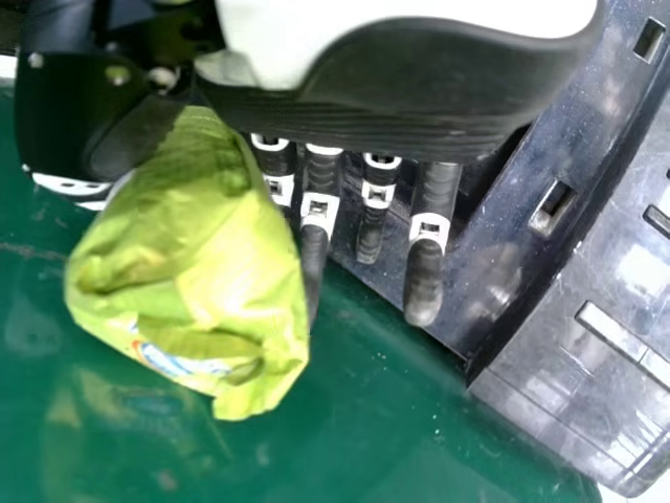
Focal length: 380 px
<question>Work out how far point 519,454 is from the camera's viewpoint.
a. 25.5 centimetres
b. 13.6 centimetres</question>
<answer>b</answer>
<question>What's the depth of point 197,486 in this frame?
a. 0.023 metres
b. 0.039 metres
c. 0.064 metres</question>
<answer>c</answer>
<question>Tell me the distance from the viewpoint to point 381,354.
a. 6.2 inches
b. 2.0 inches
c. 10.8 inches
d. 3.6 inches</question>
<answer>a</answer>
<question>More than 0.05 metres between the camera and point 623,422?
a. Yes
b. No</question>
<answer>a</answer>
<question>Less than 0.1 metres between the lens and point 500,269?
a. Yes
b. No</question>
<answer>b</answer>
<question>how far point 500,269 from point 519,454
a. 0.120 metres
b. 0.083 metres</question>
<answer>b</answer>
